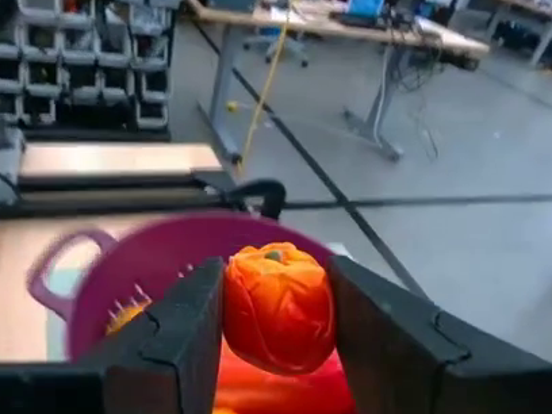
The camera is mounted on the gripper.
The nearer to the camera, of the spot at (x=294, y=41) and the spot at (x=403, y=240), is the spot at (x=403, y=240).
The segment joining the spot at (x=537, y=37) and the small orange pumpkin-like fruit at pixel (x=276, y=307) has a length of 6.70 meters.
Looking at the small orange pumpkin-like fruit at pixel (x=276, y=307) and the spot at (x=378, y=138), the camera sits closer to the small orange pumpkin-like fruit at pixel (x=276, y=307).
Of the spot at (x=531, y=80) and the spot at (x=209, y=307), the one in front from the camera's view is the spot at (x=209, y=307).
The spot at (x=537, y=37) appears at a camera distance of 5.60 meters.
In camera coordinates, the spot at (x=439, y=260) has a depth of 2.15 meters.
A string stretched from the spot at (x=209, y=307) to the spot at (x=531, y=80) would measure 6.40 meters.
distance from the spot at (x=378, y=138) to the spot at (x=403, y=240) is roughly 0.95 meters
